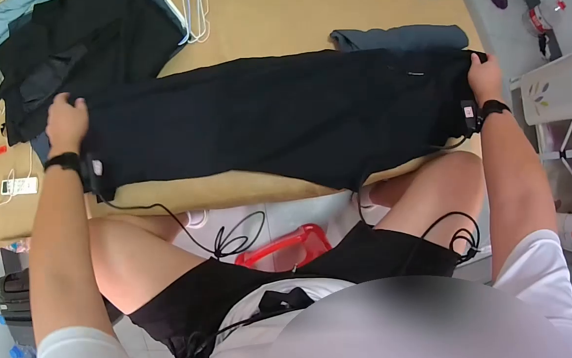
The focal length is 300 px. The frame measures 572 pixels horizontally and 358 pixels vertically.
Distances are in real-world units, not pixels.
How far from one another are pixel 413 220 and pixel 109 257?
1.915 ft

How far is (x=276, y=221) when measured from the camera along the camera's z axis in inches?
41.42

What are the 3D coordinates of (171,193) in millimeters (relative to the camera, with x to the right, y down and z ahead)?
(-252, 31, 633)

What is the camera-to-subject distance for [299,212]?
1.039m

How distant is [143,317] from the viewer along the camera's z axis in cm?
48.7

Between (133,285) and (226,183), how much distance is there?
28.8cm

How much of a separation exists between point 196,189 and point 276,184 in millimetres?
174

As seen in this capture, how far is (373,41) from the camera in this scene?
615 mm

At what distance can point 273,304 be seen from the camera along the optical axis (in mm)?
441

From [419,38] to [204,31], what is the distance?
508 mm

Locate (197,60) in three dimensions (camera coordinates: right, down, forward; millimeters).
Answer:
(-193, -269, 621)

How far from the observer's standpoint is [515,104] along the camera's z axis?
106.6 centimetres

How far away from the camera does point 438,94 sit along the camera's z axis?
1.906 feet

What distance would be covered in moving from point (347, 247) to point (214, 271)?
0.896ft

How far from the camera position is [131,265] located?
0.483 meters

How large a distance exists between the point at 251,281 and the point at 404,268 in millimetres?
288

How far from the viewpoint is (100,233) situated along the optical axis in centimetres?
49.8

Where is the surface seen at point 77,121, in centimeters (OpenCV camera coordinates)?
(-36.0, -10.6, 42.8)
